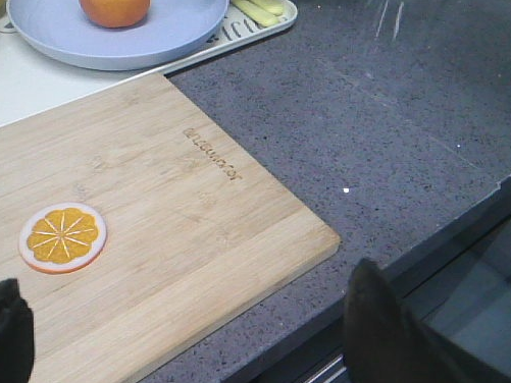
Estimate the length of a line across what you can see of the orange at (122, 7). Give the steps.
True size ≈ 6.6 cm
Edge pixels: (82, 7), (148, 7)
Size in pixels = 148 - 82 = 66 px
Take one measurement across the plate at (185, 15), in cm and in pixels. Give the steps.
True size ≈ 19.8 cm
Edge pixels: (16, 29), (217, 29)
Size in pixels = 217 - 16 = 201 px
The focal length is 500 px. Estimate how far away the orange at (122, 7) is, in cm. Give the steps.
Distance from the camera = focal length · true size / size in pixels = 500 · 6.6 / 66 = 50.0 cm
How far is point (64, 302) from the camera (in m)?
0.311
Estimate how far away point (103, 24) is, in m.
0.521
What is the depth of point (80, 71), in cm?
48.5
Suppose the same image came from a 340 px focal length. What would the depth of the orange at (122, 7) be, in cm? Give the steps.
Distance from the camera = focal length · true size / size in pixels = 340 · 6.6 / 66 = 34.0 cm
